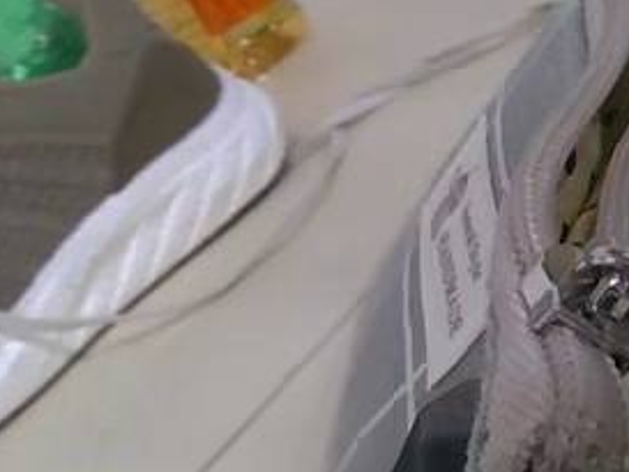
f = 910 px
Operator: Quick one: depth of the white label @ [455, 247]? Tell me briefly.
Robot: 134 millimeters.
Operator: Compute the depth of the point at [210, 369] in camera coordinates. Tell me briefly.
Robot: Maybe 293 millimeters.
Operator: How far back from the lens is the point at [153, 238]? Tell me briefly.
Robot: Close to 368 millimeters.
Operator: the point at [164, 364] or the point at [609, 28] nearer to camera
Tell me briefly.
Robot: the point at [609, 28]
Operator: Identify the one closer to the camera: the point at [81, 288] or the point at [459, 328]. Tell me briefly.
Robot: The point at [459, 328] is closer to the camera.
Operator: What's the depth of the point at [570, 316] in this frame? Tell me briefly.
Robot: The depth is 70 millimeters.
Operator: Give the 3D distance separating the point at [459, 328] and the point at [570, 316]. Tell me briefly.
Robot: They're about 45 millimeters apart.
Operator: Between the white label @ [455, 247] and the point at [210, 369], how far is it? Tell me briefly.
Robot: I'd say 172 millimeters.
